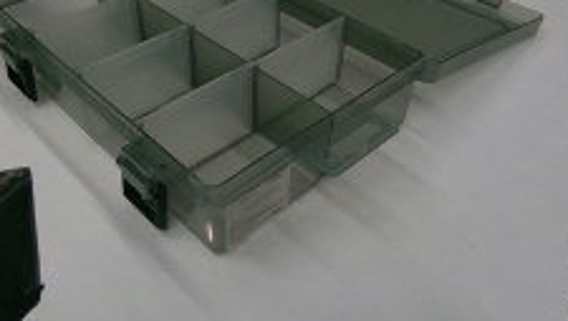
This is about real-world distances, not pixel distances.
straight-line distance the spot at (16, 79) to the spot at (41, 13) ... 2in
farther one between the spot at (41, 13) and the spot at (46, 51) ... The spot at (41, 13)
depth to the spot at (64, 155) ... 10in
real distance the spot at (114, 36) to the spot at (64, 155) ... 3in
the spot at (114, 36)/the spot at (97, 228) farther from lens ... The spot at (114, 36)
lens-to-spot at (16, 79) distance ... 11in
the spot at (392, 109) to the spot at (46, 51) straight line ... 7in
camera-to-spot at (392, 109) distance ... 10in
